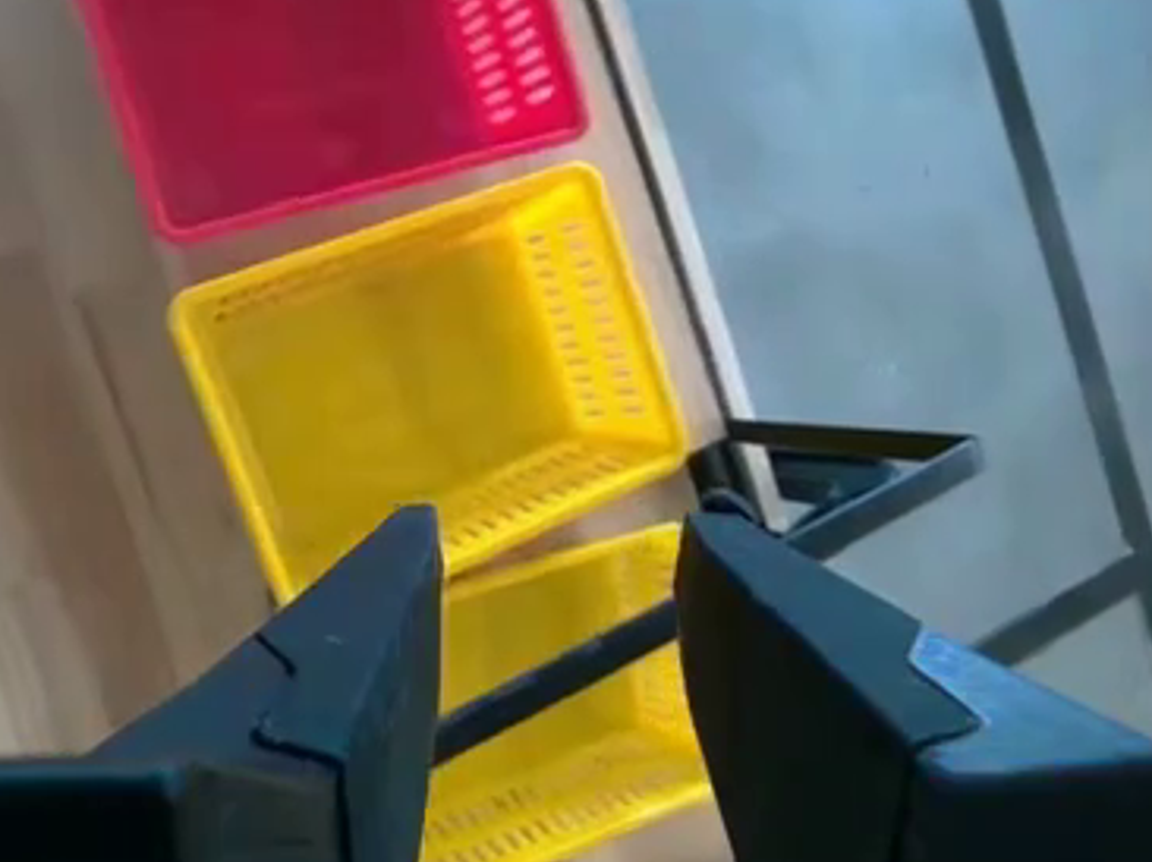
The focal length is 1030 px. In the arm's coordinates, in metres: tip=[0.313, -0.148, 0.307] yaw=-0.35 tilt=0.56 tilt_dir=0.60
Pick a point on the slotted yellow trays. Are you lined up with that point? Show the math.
Slotted yellow trays: pixel (423, 369)
Going straight down, the gripper lands at: (227, 483)
Gap right in the picture ≈ 0.068 m
Gap up in the picture ≈ 0.043 m
Picture right, in the arm's axes = (cos(yaw), sin(yaw)) = (cos(-0.35), sin(-0.35)) = (0.939, -0.343)
Picture up, in the arm's axes = (-sin(yaw), cos(yaw)) = (0.343, 0.939)
Move = gap right × picture right + gap up × picture up = 0.068 × (0.939, -0.343) + 0.043 × (0.343, 0.939) = (0.079, 0.017) m
Goal = tip + move = (0.313, -0.148) + (0.079, 0.017) = (0.392, -0.131) m
Distance to move = √(0.079² + 0.017²) = 0.081 m
Lined up (within 0.02 m)? 0.081 ≥ 0.02, so no
